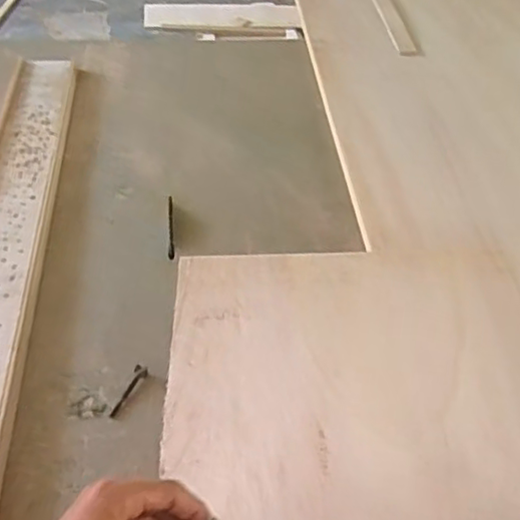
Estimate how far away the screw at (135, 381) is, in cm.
77.2
